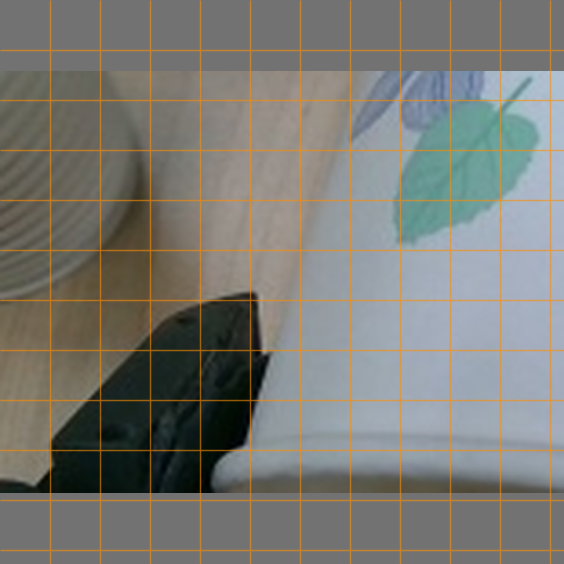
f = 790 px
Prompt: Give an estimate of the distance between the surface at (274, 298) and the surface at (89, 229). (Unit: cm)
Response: 4.6 centimeters.

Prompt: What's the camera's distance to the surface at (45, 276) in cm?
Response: 20.3 centimeters.

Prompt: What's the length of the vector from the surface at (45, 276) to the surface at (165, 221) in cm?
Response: 3.1 centimeters.

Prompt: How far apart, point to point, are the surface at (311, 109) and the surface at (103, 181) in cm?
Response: 5.8 centimeters.

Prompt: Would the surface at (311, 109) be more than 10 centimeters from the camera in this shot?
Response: Yes.

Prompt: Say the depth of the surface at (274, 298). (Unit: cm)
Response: 20.2 centimeters.

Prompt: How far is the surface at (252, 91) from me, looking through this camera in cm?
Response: 22.2 centimeters.

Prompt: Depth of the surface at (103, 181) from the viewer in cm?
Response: 19.8 centimeters.

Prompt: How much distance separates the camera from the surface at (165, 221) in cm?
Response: 21.1 centimeters.

